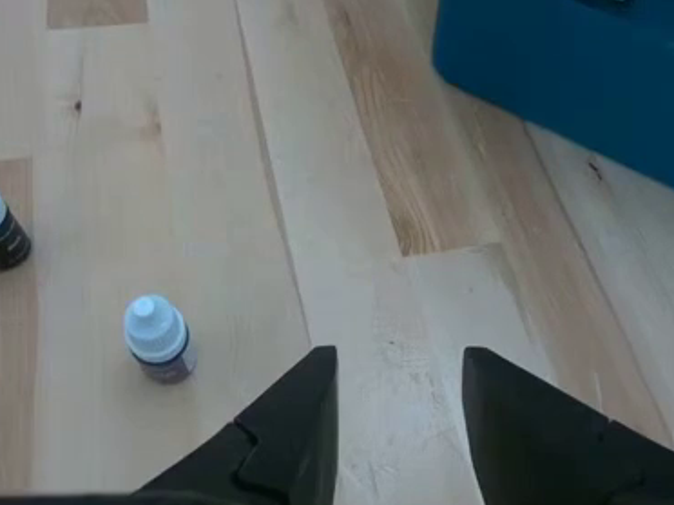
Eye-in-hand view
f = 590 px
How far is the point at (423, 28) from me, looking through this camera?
30.5 cm
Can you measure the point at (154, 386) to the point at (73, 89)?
14.3 cm
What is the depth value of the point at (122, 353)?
20.7 cm
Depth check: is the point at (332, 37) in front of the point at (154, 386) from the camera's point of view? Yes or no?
no
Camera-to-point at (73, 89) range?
26.2 cm
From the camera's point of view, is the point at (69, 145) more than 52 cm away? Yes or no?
no
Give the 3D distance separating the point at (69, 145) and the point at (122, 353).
9.7 cm
